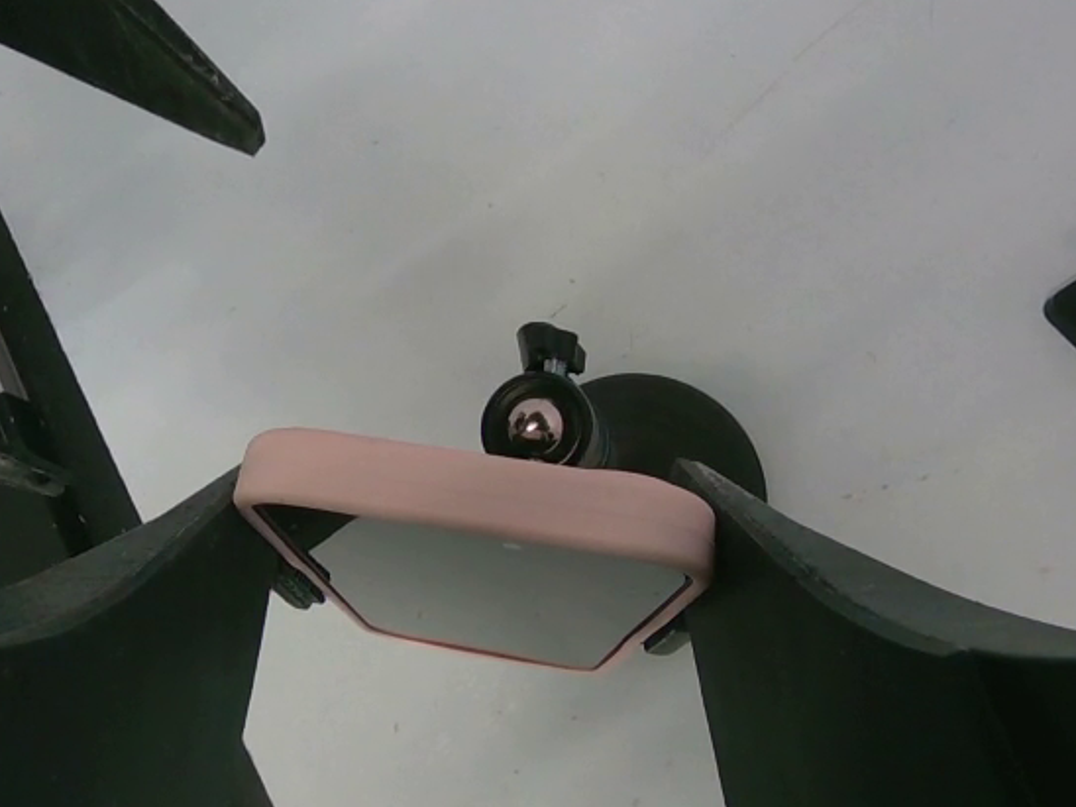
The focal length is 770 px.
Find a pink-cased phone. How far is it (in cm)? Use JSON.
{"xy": [470, 550], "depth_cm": 11.8}
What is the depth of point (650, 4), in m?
0.43
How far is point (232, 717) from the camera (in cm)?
11.6
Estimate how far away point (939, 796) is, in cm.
6.4
